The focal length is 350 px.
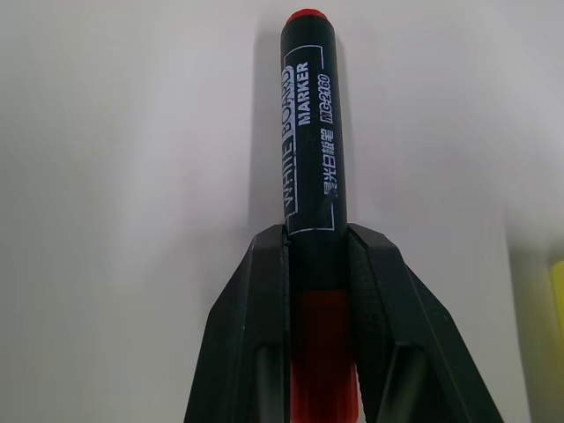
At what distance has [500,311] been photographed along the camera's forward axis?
0.353 ft

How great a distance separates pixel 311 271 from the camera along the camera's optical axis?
0.084 m

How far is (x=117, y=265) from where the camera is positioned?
10.5 cm

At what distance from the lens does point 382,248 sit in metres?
0.075

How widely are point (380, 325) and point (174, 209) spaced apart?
73mm

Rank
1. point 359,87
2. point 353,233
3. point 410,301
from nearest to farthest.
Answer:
point 410,301, point 353,233, point 359,87

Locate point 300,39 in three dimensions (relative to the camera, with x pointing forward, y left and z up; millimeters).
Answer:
(104, -7, 52)

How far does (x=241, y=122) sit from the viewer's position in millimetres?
118

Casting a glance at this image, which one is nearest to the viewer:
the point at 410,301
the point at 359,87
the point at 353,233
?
the point at 410,301

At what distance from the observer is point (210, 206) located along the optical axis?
0.360ft

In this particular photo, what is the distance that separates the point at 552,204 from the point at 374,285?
0.092m

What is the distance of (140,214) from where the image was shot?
0.357 ft

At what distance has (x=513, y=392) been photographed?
0.100m

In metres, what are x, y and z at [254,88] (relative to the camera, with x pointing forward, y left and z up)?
(0.122, 0.008, 0.043)

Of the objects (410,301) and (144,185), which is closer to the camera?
(410,301)

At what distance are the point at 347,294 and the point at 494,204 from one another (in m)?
0.069

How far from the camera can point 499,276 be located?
11.0 centimetres

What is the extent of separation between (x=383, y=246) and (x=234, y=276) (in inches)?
1.29

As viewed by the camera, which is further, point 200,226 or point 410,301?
point 200,226

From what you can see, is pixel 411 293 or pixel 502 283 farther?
pixel 502 283

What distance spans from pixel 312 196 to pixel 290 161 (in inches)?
0.50

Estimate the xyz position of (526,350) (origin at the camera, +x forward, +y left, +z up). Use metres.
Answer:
(0.104, -0.075, -0.042)
